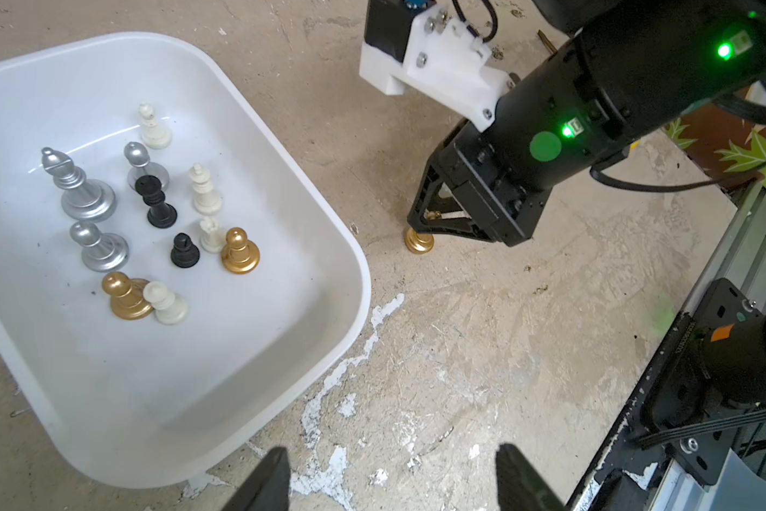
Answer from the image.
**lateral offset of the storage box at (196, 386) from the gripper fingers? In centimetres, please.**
12.6 left

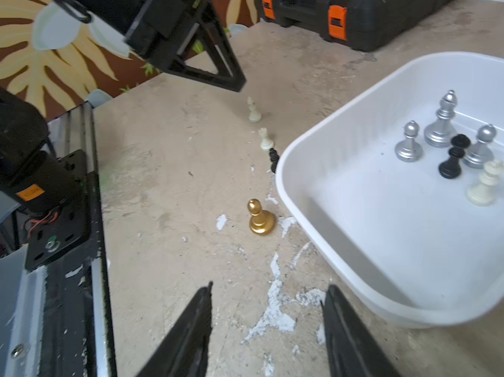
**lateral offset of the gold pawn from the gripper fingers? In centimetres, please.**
0.7 left

